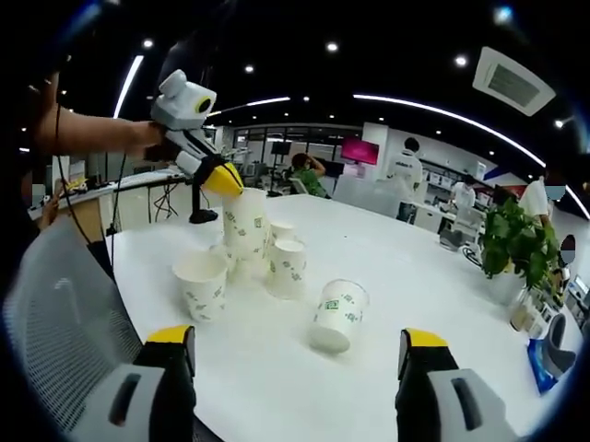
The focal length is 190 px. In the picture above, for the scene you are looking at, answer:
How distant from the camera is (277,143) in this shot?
4.34m

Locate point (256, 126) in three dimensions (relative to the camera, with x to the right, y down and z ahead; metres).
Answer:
(-1.115, -3.186, 4.946)

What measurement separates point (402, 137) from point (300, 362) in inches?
218.89

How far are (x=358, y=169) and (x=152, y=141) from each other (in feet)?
10.61

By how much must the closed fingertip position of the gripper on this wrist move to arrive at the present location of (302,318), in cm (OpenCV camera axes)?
(0.0, 6.9, 14.8)

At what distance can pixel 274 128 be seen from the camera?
16.203 feet

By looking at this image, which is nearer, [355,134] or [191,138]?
[191,138]

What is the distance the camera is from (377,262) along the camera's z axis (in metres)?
0.49

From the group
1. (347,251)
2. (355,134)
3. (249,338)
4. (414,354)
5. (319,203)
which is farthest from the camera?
(355,134)

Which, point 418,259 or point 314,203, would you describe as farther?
point 314,203

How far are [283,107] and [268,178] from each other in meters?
2.20

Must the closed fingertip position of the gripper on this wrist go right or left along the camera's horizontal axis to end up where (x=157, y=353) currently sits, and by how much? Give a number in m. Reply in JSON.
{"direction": "left", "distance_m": 0.071}

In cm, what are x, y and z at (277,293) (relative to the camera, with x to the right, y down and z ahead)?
(-2.9, 9.6, 31.5)

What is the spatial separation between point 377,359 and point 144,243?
55.5 cm

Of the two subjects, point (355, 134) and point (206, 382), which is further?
point (355, 134)

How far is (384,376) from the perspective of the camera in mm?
179

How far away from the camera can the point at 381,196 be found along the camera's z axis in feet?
3.74

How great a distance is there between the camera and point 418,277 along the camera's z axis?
43.2 centimetres

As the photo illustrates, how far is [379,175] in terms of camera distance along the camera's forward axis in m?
4.54

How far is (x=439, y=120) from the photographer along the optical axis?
2.99 m

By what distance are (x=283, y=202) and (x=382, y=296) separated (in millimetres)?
780

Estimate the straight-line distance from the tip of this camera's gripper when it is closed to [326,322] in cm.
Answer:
9.3

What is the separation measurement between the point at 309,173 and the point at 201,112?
2074 millimetres

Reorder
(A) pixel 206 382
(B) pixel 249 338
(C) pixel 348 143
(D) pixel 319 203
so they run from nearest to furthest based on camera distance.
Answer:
(A) pixel 206 382, (B) pixel 249 338, (D) pixel 319 203, (C) pixel 348 143

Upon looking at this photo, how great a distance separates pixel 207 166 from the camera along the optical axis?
0.22 m

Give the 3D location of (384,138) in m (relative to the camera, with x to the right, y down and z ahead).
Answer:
(2.348, -2.549, 4.236)

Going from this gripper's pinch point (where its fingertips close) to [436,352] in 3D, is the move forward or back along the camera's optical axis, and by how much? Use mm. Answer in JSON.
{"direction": "back", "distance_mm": 68}
